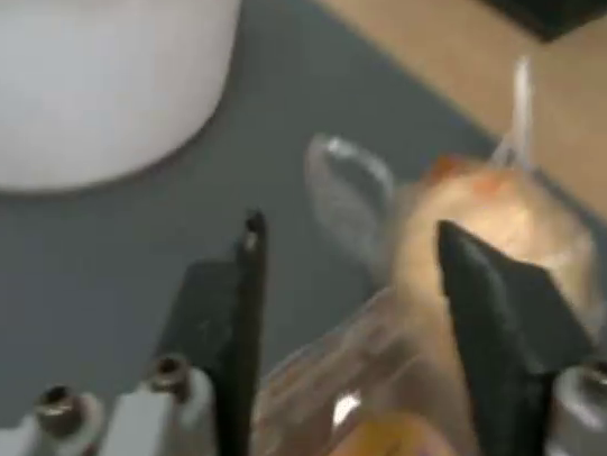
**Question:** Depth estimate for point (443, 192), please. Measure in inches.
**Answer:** 9 inches.

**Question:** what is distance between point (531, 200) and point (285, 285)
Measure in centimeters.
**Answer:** 11 centimeters.

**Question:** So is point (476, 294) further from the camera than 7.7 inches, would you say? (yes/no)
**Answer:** No.

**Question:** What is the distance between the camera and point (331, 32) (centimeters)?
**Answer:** 41 centimeters.

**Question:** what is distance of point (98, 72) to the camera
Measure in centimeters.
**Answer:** 23 centimeters.

